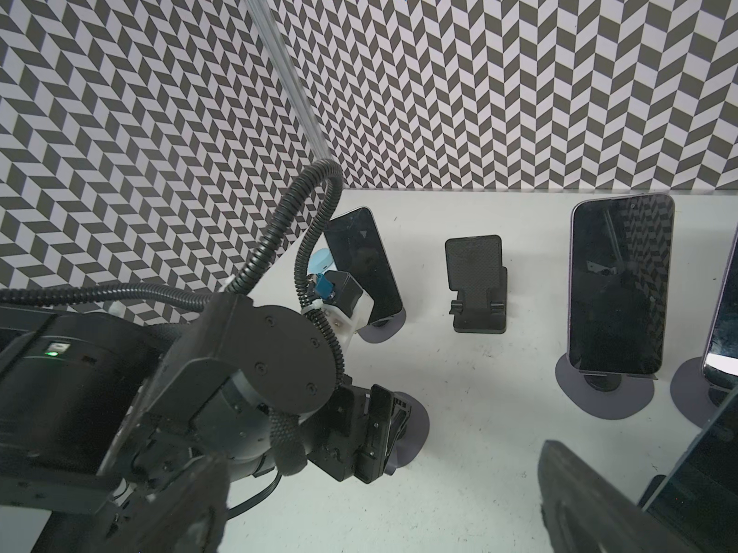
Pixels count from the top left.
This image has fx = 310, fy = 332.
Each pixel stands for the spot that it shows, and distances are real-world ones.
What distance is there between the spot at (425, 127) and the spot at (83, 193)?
about 24.1 in
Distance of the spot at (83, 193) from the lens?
about 20.2 in
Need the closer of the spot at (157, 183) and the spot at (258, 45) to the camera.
the spot at (157, 183)
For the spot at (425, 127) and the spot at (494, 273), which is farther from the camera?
the spot at (425, 127)
